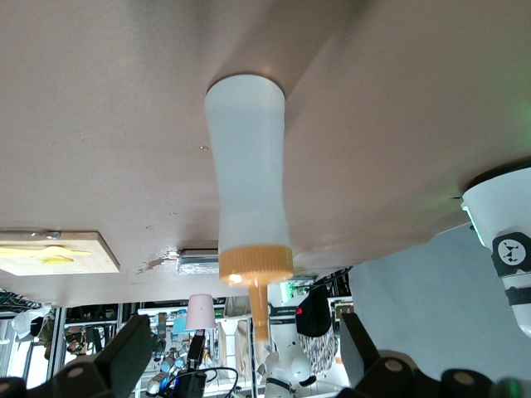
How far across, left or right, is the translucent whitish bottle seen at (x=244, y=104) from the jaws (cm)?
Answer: left 0.6 cm
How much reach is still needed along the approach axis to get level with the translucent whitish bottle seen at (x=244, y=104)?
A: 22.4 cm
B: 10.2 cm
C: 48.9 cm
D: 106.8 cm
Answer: B
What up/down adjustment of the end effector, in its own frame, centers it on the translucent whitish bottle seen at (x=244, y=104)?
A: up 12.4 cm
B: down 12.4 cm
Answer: A
